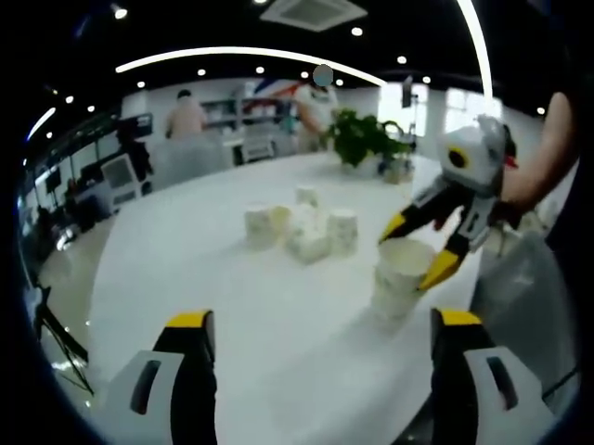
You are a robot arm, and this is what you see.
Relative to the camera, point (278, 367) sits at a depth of 18.8 centimetres.
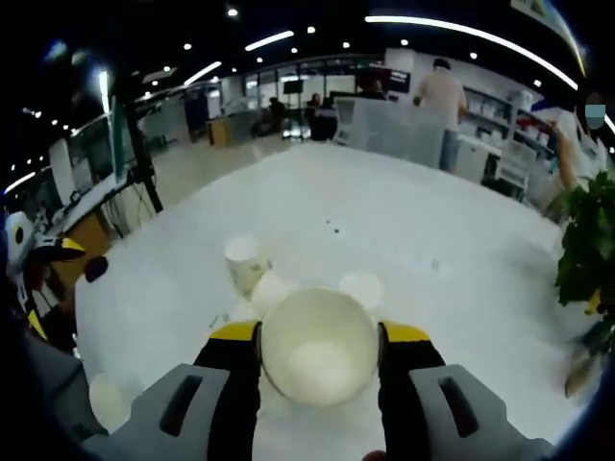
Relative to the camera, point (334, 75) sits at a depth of 402.5 centimetres.
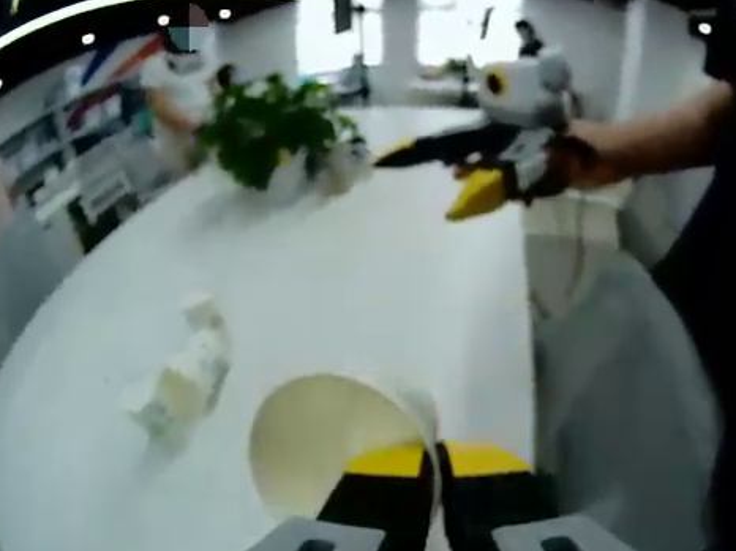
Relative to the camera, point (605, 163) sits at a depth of 24.3 centimetres.
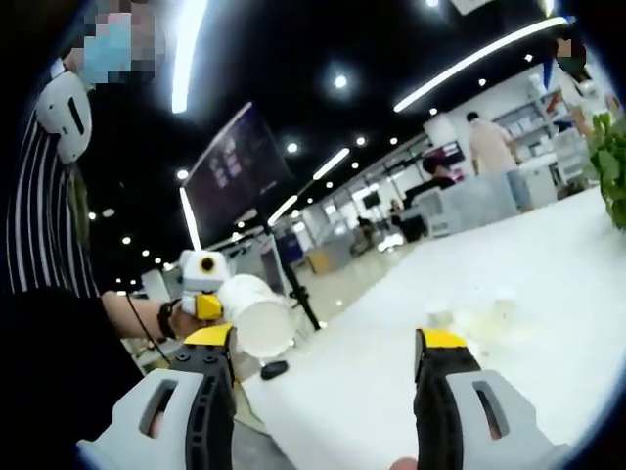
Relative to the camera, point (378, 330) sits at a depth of 55.3 centimetres.
